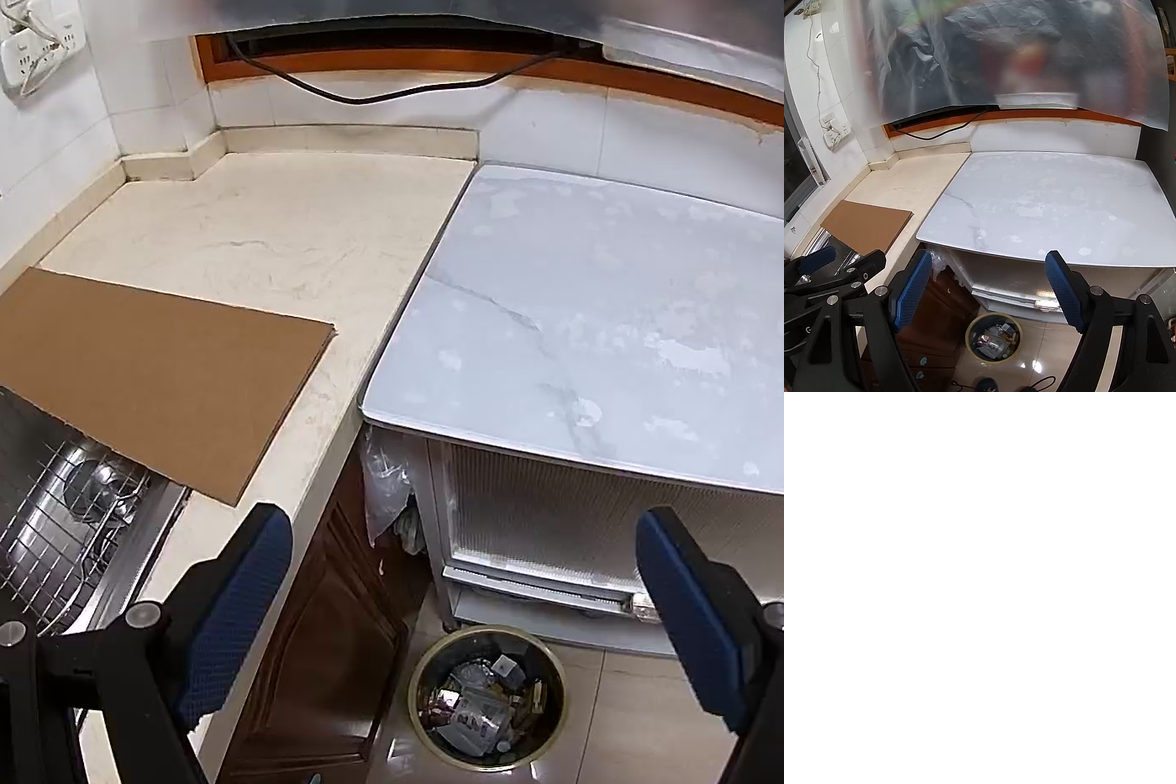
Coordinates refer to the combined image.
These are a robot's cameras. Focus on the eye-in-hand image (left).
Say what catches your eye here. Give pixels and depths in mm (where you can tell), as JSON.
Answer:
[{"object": "beige counter", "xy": [277, 216], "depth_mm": 560}, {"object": "steel sink", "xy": [24, 510]}, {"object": "round trash bin", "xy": [490, 695], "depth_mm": 776}, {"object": "white marble table", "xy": [691, 326], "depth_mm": 392}, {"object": "flat cardboard sheet", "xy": [151, 384], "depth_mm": 382}]

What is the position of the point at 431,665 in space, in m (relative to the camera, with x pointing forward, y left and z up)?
(0.745, -0.051, -0.434)

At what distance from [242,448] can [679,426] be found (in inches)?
11.95

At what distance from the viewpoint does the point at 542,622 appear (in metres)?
0.836

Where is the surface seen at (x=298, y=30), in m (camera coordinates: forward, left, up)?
(0.539, 0.136, 0.453)

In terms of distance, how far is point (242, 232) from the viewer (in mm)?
544

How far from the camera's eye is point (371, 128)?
611mm

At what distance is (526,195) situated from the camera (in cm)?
54.0

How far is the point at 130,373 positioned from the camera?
1.296 feet

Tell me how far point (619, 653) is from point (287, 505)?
0.844 metres

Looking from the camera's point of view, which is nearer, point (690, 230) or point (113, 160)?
point (690, 230)

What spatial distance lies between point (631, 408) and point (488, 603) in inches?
25.11

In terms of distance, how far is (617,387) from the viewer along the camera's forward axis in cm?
36.0

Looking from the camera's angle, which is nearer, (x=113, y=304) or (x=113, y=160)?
(x=113, y=304)

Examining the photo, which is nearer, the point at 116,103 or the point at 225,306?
the point at 225,306

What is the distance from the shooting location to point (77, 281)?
514mm

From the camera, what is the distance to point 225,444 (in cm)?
33.8

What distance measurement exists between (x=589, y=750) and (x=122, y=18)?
55.21 inches
